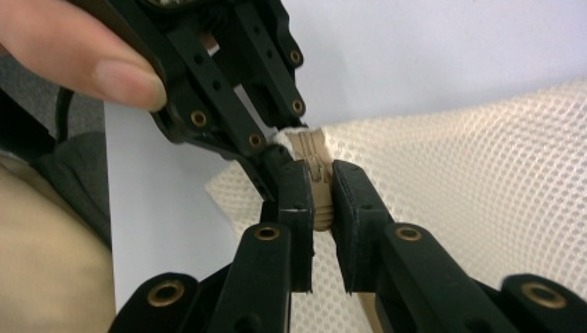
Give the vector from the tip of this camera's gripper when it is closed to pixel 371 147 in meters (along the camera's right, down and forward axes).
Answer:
(0.033, -0.019, 0.047)

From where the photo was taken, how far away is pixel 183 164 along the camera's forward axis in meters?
0.175

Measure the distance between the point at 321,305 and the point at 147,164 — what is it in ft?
0.410

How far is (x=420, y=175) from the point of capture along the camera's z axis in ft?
0.508

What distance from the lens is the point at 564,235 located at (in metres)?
0.137

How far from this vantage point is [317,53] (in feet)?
0.615

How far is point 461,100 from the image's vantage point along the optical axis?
0.171 meters

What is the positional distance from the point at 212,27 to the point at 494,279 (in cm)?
16.1

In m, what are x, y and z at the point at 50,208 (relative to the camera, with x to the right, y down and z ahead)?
(-0.179, 0.031, 0.220)

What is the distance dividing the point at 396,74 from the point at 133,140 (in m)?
0.164

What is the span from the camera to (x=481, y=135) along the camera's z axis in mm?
160

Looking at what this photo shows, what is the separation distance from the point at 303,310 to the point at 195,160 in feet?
0.330

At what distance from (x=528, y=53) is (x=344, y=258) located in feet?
0.615

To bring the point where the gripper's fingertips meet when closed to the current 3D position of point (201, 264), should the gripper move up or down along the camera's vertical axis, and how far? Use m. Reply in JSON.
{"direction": "down", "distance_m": 0.042}

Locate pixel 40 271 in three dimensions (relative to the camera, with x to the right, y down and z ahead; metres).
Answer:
(-0.169, 0.070, 0.201)

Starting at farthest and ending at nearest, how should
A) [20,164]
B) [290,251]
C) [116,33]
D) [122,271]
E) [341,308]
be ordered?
[20,164] > [122,271] > [341,308] > [116,33] > [290,251]

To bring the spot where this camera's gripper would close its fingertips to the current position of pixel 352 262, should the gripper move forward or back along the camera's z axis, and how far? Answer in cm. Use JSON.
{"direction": "back", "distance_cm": 3.7}

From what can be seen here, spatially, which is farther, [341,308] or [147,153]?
[147,153]

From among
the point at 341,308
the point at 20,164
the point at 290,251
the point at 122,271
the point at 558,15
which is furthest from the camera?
the point at 20,164

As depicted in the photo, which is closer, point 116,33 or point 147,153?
point 116,33

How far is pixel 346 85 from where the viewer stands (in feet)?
0.586

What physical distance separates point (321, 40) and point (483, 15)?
10.6cm

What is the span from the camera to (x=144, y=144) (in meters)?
0.181

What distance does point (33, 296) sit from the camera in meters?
0.191

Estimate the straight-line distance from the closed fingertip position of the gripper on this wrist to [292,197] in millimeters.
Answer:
33

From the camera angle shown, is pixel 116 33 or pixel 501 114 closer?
pixel 116 33

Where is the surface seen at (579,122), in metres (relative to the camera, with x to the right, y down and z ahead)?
(0.138, -0.021, 0.144)
